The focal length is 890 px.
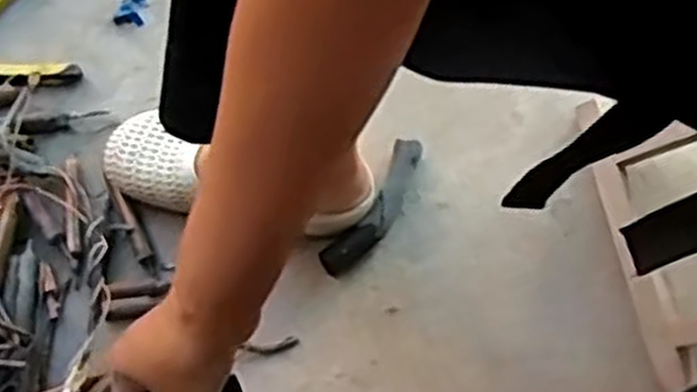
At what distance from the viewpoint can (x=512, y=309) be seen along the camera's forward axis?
0.863m

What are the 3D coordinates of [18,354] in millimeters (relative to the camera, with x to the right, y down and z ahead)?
(-283, 137, 742)

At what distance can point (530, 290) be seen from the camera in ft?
2.864

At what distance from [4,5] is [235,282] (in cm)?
60.0

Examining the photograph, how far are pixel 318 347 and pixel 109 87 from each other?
1.092ft

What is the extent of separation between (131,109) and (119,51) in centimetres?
6.3

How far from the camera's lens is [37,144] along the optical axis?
85.1 cm

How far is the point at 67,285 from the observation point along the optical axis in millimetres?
813

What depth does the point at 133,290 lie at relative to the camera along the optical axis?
0.814 metres

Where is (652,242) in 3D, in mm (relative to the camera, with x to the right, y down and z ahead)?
(180, 28, 561)

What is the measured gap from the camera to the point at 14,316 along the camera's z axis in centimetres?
79.0

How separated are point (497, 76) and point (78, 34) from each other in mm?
509

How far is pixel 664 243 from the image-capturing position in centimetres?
54.9

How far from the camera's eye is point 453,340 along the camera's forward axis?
2.757 feet

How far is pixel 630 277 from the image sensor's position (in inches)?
34.93

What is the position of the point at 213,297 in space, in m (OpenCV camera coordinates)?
(-0.066, 0.049, 0.429)

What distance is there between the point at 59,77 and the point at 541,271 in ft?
1.662

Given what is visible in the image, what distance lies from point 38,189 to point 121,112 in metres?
0.119
